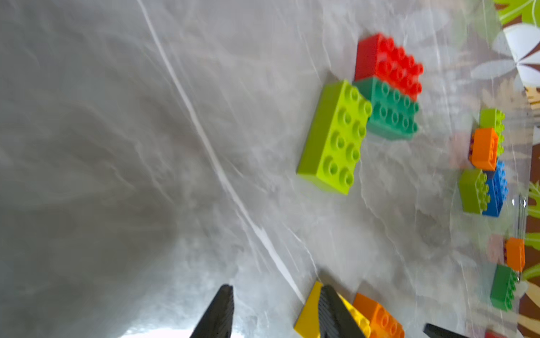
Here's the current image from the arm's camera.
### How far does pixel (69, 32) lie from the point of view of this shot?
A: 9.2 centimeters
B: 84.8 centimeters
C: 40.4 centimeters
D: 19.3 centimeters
A

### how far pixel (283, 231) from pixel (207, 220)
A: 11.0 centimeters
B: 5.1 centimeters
B

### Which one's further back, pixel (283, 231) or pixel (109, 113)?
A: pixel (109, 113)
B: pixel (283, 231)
B

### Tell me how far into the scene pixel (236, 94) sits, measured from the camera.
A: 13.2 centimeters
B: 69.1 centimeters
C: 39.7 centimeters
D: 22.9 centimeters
A

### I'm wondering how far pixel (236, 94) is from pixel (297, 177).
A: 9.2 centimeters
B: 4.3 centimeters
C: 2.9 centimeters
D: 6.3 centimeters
D

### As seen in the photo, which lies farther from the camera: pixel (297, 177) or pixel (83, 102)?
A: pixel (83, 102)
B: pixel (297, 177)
B

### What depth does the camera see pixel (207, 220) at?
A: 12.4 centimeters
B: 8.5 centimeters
A

